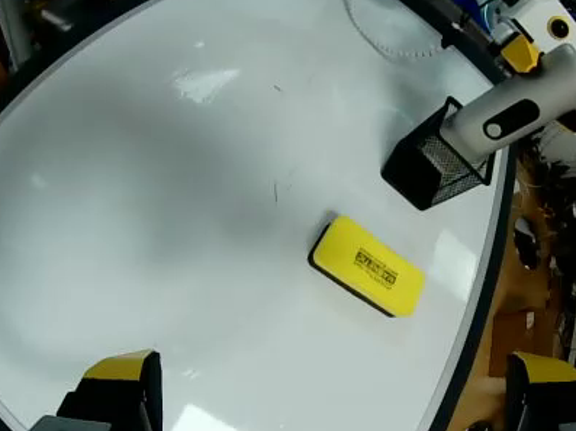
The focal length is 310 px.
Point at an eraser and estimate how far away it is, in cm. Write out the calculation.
Position in the image: (366, 266)
Edges: (353, 294), (385, 245)
Size in the image = √((385 − 353)² + (294 − 245)²) = 59 px
True size ≈ 5.5 cm
Distance = focal length × true size / size in the image = 310 × 5.5 / 59 = 28.9 cm
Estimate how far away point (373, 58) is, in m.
0.40
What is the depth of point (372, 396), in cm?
26.0
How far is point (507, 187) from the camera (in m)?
0.46
